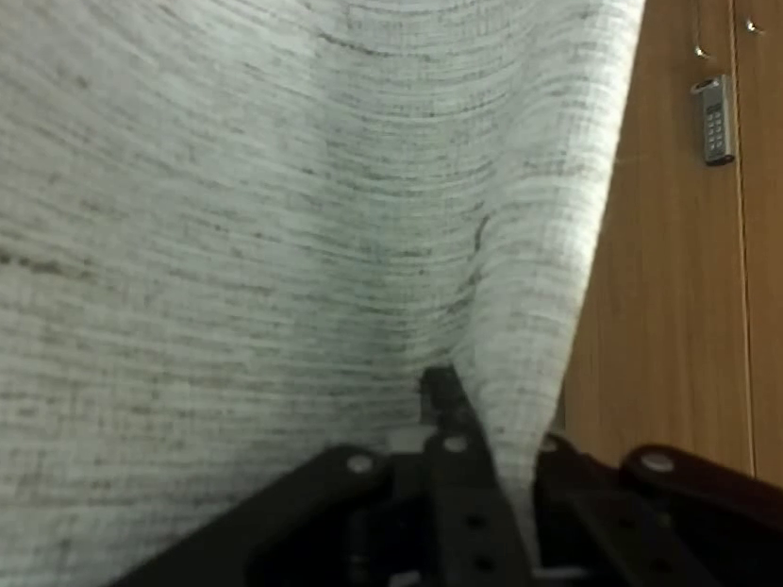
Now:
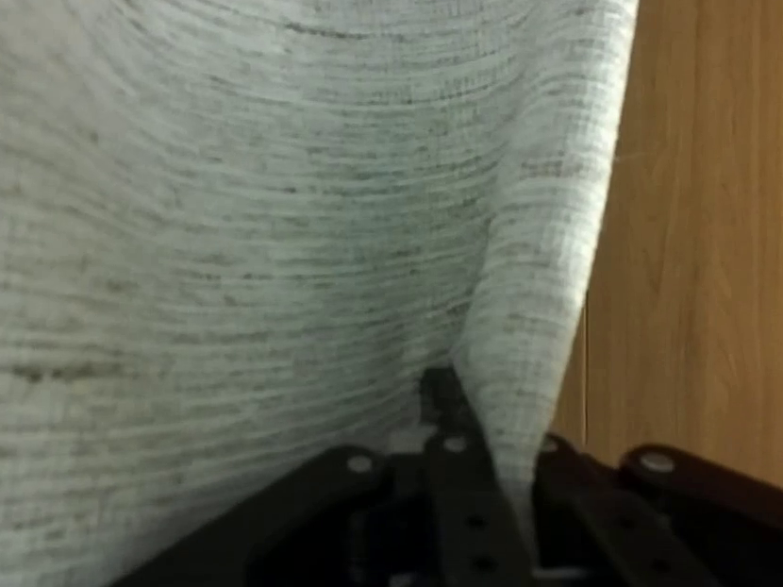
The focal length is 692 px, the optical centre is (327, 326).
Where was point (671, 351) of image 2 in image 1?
out of view
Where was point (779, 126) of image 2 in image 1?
out of view
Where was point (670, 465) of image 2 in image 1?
on the gripper
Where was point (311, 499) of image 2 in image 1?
on the gripper
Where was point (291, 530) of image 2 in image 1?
on the gripper
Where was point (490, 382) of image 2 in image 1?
moved
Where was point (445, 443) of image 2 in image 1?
on the gripper
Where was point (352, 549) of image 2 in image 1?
on the gripper
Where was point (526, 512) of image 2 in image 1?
on the gripper
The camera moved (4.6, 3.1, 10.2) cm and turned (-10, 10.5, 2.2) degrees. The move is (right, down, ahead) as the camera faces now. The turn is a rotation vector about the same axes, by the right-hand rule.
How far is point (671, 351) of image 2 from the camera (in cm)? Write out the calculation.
In image 1: out of view, so can't triangulate
Depth by eye ≈ 88.4 cm
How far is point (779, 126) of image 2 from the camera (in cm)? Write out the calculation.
In image 1: out of view, so can't triangulate
Depth by eye ≈ 78.0 cm
